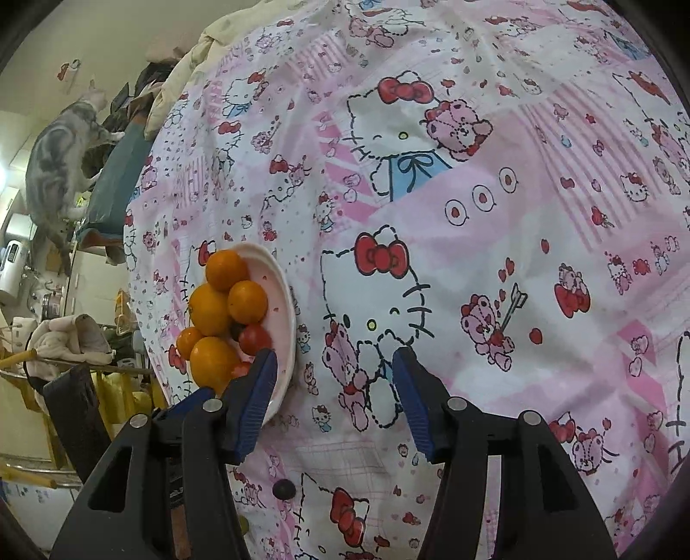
The range from the camera to point (535, 238) is 11.9 centimetres.
From the lens, point (294, 124) is about 26.6 centimetres away.
In camera coordinates, point (338, 358) has a depth of 19.9 centimetres.
Depth-wise, of point (430, 172) and point (305, 364), the nearer is point (430, 172).
Point (430, 172) and point (347, 447) sit about 21.6 centimetres from each other.
Comparing point (210, 380) with point (347, 447), the nearer to the camera is point (347, 447).
The distance of point (305, 364) from point (294, 124) is about 26.0 centimetres.
The real-world distance between point (210, 380) and point (338, 358) is approximately 14.2 centimetres.
